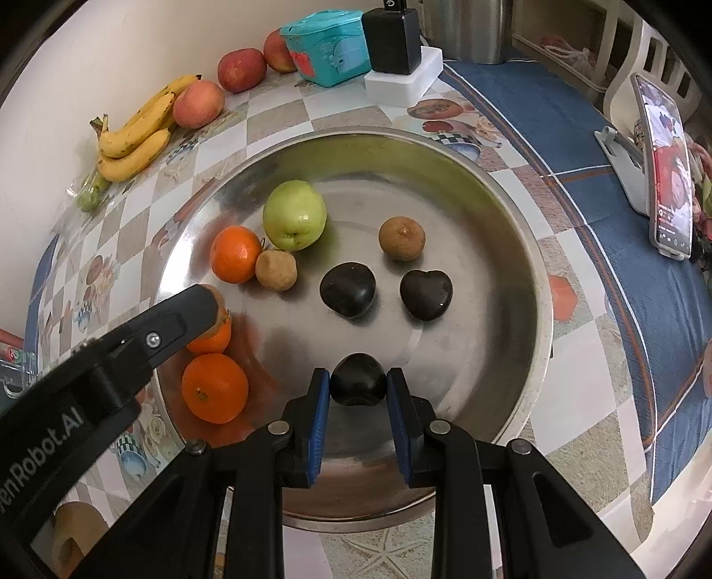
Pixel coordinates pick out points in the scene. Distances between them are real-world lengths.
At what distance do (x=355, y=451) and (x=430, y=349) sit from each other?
0.067 m

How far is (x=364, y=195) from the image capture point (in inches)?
6.77

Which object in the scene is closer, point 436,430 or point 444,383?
point 436,430

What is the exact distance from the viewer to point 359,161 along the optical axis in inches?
6.55

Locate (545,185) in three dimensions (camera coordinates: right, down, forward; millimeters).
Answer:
(142, -90, 152)

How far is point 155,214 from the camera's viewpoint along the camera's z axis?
0.222 metres

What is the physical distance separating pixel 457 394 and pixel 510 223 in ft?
0.300

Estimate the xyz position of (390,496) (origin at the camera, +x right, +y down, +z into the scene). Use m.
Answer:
(0.016, 0.085, 0.100)

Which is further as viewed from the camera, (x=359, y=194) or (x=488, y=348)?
(x=359, y=194)

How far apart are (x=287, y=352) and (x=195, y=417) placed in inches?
2.79

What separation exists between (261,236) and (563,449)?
0.773ft

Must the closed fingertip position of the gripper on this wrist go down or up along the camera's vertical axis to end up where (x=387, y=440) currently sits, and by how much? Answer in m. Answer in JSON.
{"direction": "down", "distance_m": 0.033}

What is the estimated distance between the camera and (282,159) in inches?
6.57

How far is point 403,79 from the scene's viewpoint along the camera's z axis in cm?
17.5

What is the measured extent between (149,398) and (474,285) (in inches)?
9.67

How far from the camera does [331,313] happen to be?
155 millimetres

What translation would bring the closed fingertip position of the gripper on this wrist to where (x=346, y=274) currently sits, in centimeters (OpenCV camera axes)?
(-0.5, -5.2, 0.6)

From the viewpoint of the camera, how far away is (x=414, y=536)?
0.353ft

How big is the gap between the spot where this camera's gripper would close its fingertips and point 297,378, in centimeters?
3.8

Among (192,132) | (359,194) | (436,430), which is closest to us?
(436,430)

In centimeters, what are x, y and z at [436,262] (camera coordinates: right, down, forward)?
(4.7, -2.5, 15.0)

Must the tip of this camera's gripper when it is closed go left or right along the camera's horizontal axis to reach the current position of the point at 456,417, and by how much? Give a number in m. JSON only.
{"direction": "right", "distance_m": 0.050}

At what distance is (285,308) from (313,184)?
0.091m

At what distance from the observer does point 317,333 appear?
0.153 m

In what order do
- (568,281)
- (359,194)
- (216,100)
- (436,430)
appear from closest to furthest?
(436,430) < (568,281) < (359,194) < (216,100)

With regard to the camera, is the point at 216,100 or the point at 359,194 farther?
the point at 216,100

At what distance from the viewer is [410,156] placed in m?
0.149
